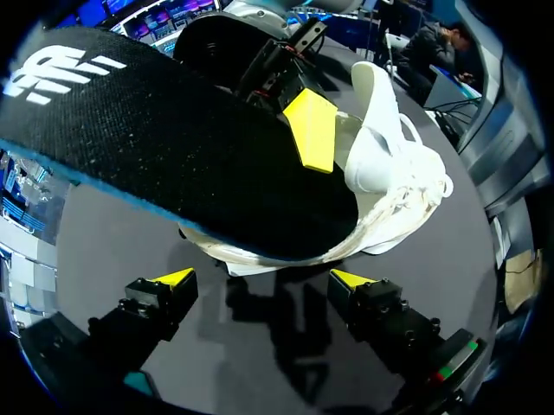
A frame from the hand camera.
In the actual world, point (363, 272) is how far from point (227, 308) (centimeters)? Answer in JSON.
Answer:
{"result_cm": 14.6}
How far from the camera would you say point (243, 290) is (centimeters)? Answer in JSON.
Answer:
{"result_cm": 17.2}
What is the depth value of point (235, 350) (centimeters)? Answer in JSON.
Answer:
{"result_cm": 14.5}
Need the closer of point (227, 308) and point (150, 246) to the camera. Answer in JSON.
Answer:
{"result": "point (227, 308)"}
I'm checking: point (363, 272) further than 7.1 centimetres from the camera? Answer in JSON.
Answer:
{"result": true}
